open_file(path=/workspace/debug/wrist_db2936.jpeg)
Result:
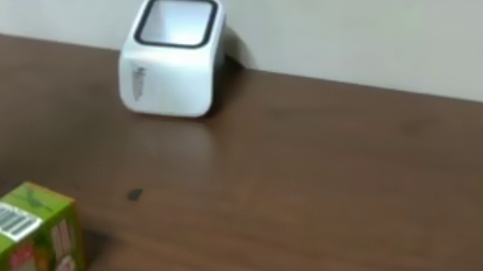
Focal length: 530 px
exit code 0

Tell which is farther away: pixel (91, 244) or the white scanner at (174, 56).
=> the white scanner at (174, 56)
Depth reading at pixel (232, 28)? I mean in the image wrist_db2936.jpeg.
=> 0.620 meters
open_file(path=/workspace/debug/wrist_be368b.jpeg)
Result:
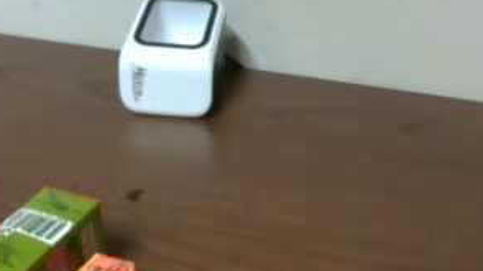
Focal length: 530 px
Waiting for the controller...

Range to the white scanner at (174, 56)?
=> 0.500 meters
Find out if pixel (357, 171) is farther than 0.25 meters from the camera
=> yep
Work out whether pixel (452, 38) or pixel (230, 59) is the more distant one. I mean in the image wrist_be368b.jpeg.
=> pixel (230, 59)
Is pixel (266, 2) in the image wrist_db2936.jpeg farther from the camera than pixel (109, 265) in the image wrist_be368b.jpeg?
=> yep
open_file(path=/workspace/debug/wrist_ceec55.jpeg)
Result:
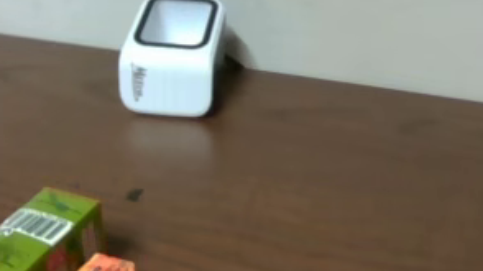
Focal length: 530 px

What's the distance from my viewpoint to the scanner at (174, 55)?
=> 0.501 meters
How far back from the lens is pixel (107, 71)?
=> 0.619 meters
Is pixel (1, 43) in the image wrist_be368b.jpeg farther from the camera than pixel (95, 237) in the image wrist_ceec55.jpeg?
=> yep
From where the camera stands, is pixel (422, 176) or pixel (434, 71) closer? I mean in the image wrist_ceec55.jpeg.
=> pixel (422, 176)
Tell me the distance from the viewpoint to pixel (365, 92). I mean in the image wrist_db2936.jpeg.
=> 0.576 meters
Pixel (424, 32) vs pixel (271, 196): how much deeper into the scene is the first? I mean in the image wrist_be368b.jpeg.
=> 0.142 meters
